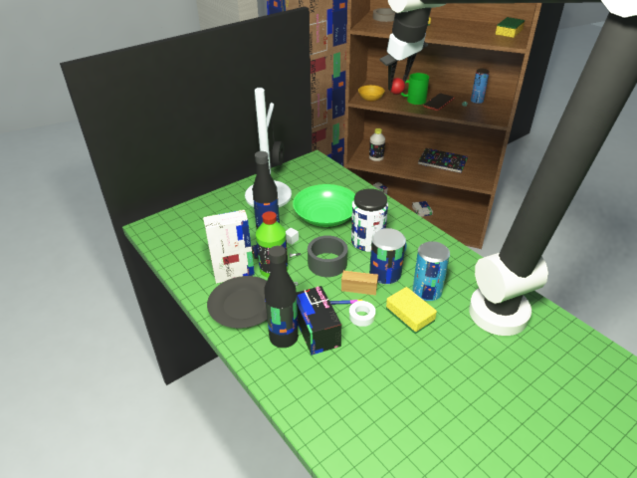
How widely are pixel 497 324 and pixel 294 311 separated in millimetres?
410

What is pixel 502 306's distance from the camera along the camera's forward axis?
3.451ft

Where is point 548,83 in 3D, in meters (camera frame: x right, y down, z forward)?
(1.691, -1.143, 3.848)

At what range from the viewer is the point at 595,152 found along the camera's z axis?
78.2 centimetres

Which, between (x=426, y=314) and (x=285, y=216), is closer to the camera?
(x=426, y=314)

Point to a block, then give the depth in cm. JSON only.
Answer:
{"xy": [359, 283], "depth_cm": 114.9}

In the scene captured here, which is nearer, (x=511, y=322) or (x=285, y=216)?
(x=511, y=322)

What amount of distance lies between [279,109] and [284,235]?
1.773 ft

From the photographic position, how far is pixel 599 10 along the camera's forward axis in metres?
4.839

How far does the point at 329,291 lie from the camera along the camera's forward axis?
3.857 feet

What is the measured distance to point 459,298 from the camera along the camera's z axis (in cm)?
115.4

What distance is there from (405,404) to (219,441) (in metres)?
0.947

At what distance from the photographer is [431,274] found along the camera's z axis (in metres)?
1.093

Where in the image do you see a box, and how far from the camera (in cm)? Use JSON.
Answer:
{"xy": [318, 321], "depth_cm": 101.6}

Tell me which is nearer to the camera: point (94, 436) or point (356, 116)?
point (94, 436)

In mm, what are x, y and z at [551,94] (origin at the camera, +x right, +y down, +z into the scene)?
(1648, -1022, 3701)

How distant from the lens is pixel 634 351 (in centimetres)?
195.1

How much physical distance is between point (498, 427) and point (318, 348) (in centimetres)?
35.3

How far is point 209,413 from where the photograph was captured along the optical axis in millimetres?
1767
